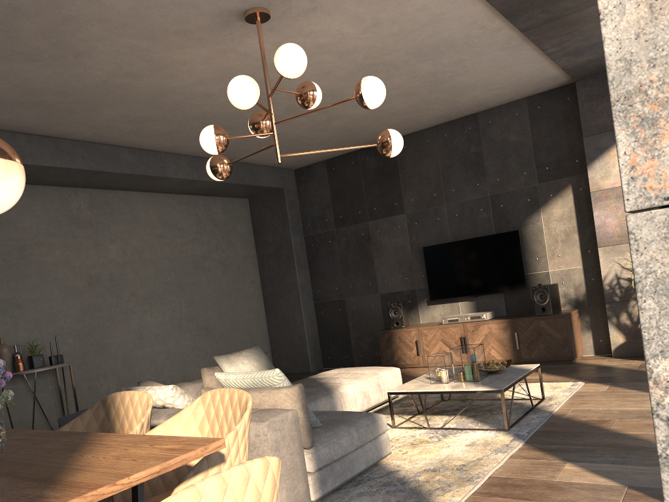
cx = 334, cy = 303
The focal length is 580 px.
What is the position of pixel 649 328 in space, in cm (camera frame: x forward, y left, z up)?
(63, -34, -3)

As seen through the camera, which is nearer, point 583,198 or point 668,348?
point 668,348

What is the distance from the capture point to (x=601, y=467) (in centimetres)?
314

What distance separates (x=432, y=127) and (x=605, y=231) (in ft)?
8.33

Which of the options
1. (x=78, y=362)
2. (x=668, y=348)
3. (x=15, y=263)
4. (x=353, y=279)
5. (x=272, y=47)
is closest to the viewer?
(x=668, y=348)

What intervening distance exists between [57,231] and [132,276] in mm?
1036

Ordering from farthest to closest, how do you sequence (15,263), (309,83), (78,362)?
(78,362) > (15,263) > (309,83)

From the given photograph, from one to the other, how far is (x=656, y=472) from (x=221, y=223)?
669cm

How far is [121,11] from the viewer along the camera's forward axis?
11.7 feet

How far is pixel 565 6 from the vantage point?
4.31 m

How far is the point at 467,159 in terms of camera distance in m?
7.17

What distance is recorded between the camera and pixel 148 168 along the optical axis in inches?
258

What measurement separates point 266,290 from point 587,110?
5.00m

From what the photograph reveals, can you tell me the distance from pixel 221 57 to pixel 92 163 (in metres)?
2.30

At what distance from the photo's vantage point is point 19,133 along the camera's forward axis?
540cm

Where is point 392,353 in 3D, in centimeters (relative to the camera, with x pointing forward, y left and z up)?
(747, -75, -65)

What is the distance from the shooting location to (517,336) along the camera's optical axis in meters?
6.48

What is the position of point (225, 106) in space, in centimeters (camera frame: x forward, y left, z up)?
(552, 104, 189)

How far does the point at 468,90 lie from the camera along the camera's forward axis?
613 cm

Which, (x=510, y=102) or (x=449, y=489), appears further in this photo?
(x=510, y=102)

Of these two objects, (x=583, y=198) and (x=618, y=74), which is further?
(x=583, y=198)

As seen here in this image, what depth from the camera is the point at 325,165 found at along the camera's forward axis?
8400mm

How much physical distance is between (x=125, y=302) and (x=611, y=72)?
696cm
